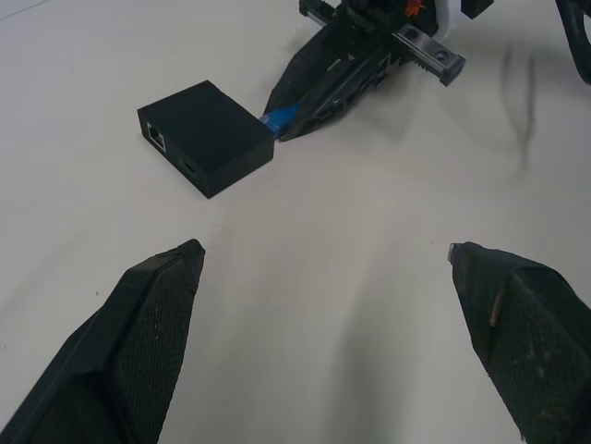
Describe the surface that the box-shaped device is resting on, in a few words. A plain, pale, smooth surface
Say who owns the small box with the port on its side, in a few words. Can't tell from the photo.
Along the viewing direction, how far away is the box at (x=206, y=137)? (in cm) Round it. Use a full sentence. The camera sees the box at (x=206, y=137) at a depth of 18 cm.
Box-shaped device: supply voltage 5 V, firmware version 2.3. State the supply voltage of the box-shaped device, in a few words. 5 V
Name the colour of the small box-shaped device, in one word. Black
